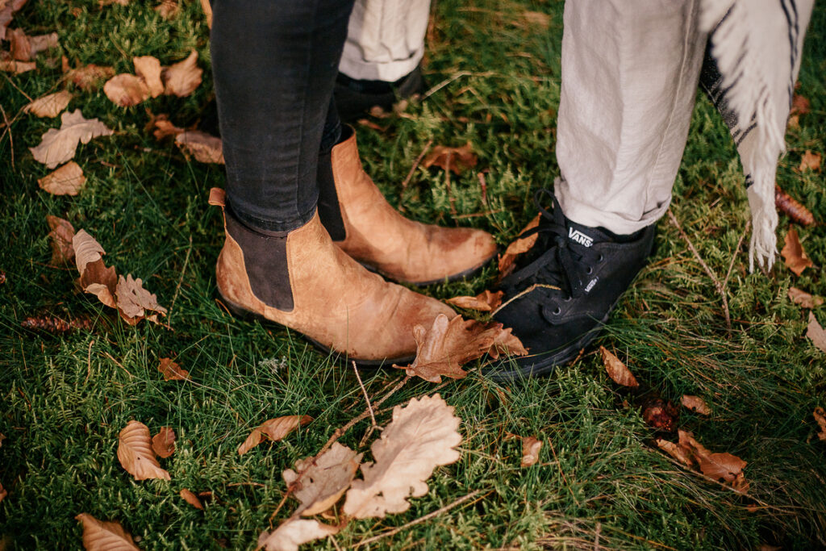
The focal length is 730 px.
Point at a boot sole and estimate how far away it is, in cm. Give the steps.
Location: (315, 344)
Edge pixels: (218, 296), (408, 364)
Size in the image = √((408 - 218)² + (364 - 296)²) = 202 px
True size ≈ 19.5 cm
Depth = focal length × true size / size in the image = 730 × 19.5 / 202 = 70.5 cm
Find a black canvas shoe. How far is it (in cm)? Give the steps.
Location: (565, 289)
Edge pixels: (502, 378), (607, 231)
Size in the image = √((607 - 502)² + (378 - 231)²) = 181 px
True size ≈ 18.2 cm
Depth = focal length × true size / size in the image = 730 × 18.2 / 181 = 73.4 cm
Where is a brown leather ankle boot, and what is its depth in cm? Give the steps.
Location: (319, 291)
Edge pixels: (224, 247), (412, 335)
Size in the image = √((412 - 224)² + (335 - 247)²) = 208 px
True size ≈ 19.3 cm
Depth = focal length × true size / size in the image = 730 × 19.3 / 208 = 67.7 cm
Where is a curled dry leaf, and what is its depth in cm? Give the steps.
Location: (457, 347)
Edge pixels: (394, 365), (515, 337)
Size in the image = √((515 - 394)² + (365 - 337)²) = 124 px
True size ≈ 11.5 cm
Depth = focal length × true size / size in the image = 730 × 11.5 / 124 = 67.7 cm
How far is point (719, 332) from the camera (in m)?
0.755
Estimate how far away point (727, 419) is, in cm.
68.3
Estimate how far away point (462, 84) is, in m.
0.983
